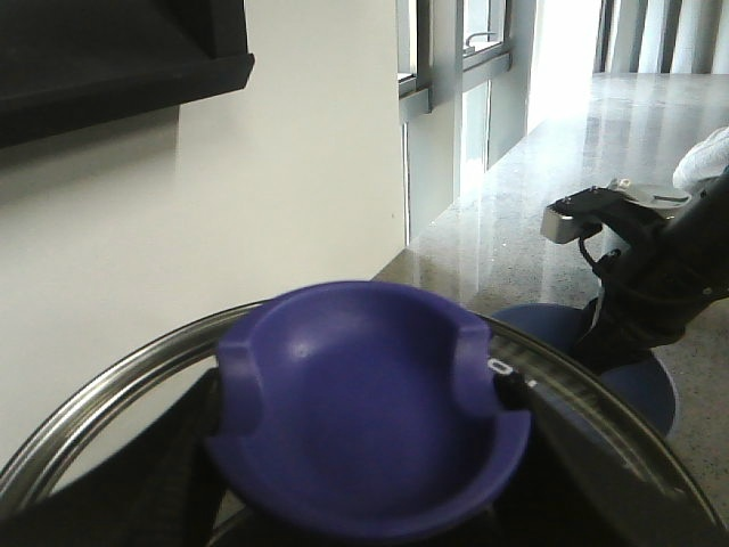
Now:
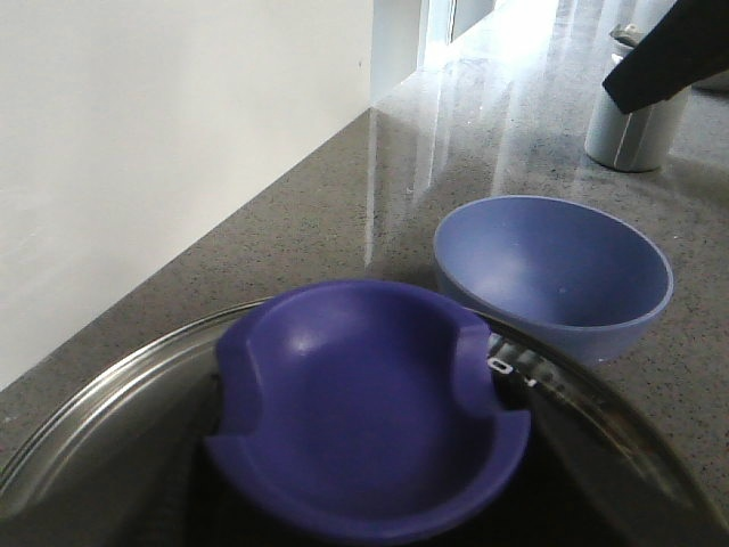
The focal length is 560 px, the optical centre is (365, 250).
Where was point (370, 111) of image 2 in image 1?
[404, 252]
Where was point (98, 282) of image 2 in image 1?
hidden
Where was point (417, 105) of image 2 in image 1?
[446, 244]
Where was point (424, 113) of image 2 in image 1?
[452, 252]
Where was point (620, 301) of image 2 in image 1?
hidden
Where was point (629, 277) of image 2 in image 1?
hidden
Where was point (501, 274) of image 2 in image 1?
hidden
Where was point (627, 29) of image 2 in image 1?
[621, 183]
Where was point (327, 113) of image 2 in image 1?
[365, 261]
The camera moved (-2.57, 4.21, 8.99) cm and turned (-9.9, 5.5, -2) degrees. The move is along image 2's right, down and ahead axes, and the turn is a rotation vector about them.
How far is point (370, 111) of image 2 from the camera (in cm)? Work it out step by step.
Same point in image 1: (404, 252)
Lens distortion: small
Without the rotation = (404, 252) rotated by (9.9, -5.5, 2) degrees = (352, 155)
Shift in y = 155 − 111 = 44 px
Pixels from centre = 155 − 250 = -95 px
Depth = (focal length × move down − pixels from centre × move ahead) ÷ shift = (560 × 4.21 − (-95) × 8.99) ÷ 44 = (2357.6 − (-854.05)) ÷ 44 = 3211.65 ÷ 44 = 73.0 cm
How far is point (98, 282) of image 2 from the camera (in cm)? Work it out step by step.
Same point in image 1: hidden, so can't triangulate
Depth ≈ 38.9 cm
